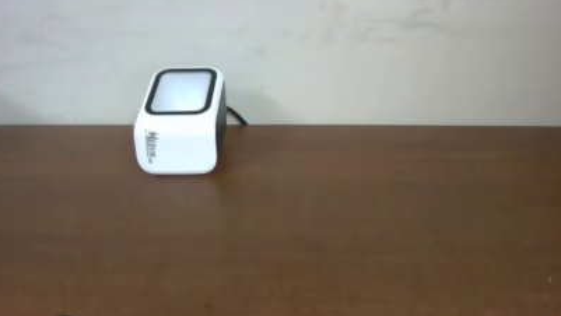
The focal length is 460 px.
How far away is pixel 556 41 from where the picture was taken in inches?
21.88

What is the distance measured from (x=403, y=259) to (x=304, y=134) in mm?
269

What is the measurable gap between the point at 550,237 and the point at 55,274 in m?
0.425

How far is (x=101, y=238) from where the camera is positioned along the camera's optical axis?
41.7cm

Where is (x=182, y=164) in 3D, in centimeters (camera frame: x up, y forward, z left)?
(-0.7, 50.6, 10.7)

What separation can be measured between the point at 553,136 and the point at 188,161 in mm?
460

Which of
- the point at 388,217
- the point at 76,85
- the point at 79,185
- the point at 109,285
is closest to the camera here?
the point at 109,285

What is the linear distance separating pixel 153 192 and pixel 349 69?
29.3 cm

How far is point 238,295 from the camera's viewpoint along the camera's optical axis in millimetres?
343

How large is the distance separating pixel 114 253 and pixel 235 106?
29.4cm

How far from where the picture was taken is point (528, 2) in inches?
21.20

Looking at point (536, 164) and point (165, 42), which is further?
point (165, 42)

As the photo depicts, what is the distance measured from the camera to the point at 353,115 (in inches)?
24.58

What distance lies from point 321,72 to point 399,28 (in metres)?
0.112

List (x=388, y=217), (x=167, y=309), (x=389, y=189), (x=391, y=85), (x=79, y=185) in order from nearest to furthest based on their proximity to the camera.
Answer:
(x=167, y=309), (x=388, y=217), (x=389, y=189), (x=79, y=185), (x=391, y=85)

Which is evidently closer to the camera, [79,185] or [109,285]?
[109,285]

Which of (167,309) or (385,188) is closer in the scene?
(167,309)

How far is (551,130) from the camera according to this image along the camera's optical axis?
0.589 m

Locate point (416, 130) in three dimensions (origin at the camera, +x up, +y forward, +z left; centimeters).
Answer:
(3.6, 60.0, -18.1)

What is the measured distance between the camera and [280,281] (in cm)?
35.5

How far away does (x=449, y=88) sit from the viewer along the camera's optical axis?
0.596 metres

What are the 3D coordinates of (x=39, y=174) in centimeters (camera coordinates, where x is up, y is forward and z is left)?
(-1.9, 53.4, 27.7)

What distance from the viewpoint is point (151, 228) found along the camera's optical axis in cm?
42.7
